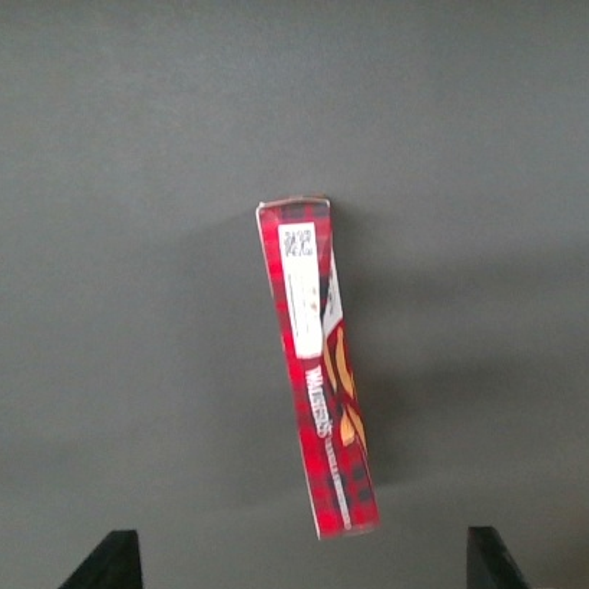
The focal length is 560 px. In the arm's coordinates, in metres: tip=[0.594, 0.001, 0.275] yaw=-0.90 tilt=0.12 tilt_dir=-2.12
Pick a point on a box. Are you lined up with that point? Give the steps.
Box: pixel (323, 388)
Spot straight below the gripper: (306, 366)
Error right in the picture: about 0.009 m
Error up in the picture: about -0.015 m
Picture right, in the arm's axes = (cos(yaw), sin(yaw)) = (cos(-0.90), sin(-0.90)) = (0.622, -0.783)
Picture up, in the arm's axes = (-sin(yaw), cos(yaw)) = (0.783, 0.622)
Move = error right * picture right + error up * picture up = 0.009 * (0.622, -0.783) + (-0.015) * (0.783, 0.622) = (-0.006, -0.016) m
Goal = tip + move = (0.594, 0.001) + (-0.006, -0.016) = (0.588, -0.015) m
Length of the move = sqrt((-0.006)^2 + (-0.016)^2) = 0.017 m
Lined up (within 0.02 m)? 0.017 < 0.02, so yes
